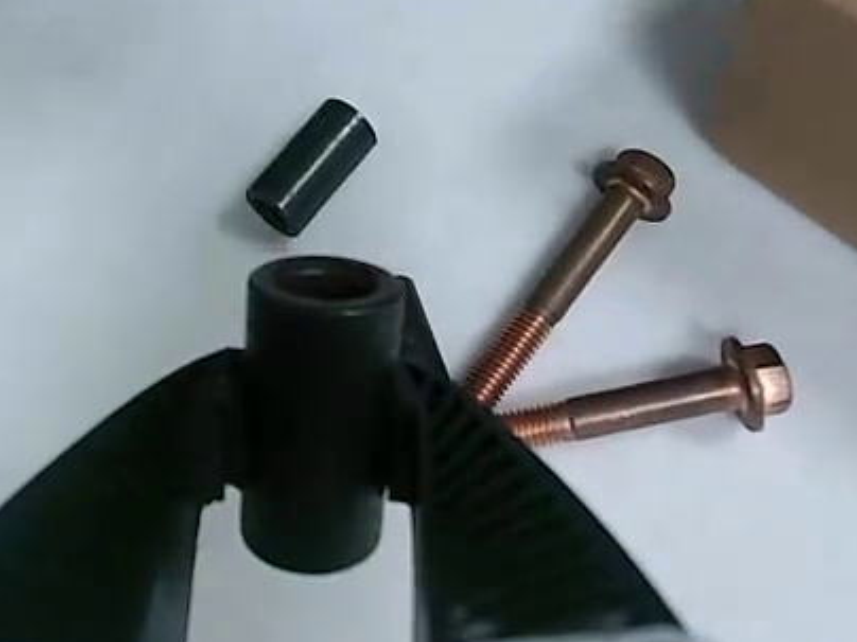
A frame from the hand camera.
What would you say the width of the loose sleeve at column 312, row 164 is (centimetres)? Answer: 1.7 cm
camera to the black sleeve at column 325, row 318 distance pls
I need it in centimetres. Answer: 11.9 cm
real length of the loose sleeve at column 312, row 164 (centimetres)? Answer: 3.8 cm
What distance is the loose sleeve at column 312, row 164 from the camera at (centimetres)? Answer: 24.0 cm
